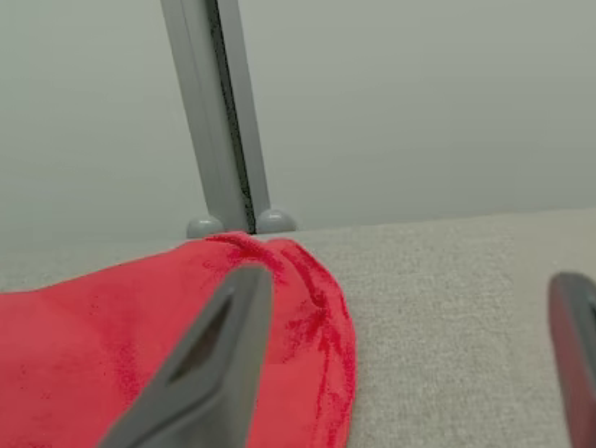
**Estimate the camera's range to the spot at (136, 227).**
75.4 cm.

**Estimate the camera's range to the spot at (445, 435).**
25.2 cm.

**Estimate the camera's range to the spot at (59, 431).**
26.1 cm.

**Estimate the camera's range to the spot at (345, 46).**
65.6 cm.

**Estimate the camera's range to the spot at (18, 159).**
73.9 cm.

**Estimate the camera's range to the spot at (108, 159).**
72.8 cm.

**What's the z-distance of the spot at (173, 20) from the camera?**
66.5 cm.

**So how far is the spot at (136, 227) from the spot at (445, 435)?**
55.1 cm.

